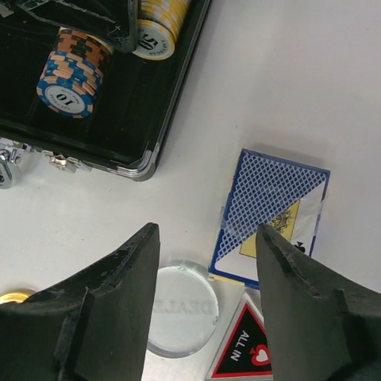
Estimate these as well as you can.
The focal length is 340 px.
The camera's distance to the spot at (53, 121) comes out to 26.2 cm.
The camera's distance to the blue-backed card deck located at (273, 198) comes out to 23.4 cm.
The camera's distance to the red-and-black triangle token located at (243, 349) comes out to 23.5 cm.
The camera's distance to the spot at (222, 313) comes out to 24.5 cm.
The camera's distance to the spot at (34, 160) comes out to 27.7 cm.
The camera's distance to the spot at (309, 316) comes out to 6.9 cm.
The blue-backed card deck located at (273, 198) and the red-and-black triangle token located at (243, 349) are 10.7 cm apart.
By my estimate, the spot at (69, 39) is 23.7 cm from the camera.
